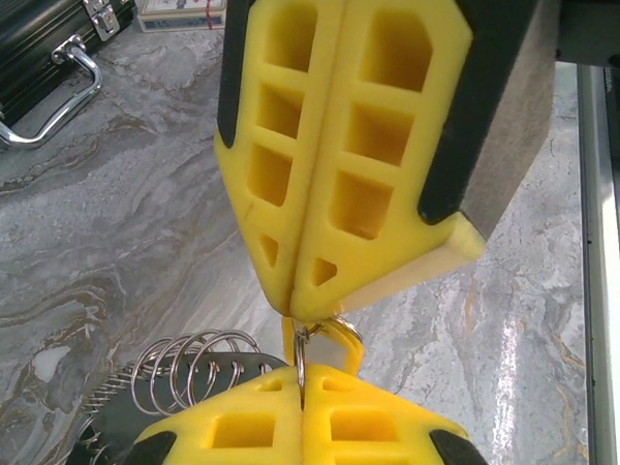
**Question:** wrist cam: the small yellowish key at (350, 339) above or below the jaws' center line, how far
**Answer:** 0.6 cm up

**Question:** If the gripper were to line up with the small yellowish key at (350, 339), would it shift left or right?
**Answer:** Right

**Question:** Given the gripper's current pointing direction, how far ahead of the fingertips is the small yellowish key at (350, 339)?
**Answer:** ~1.1 cm

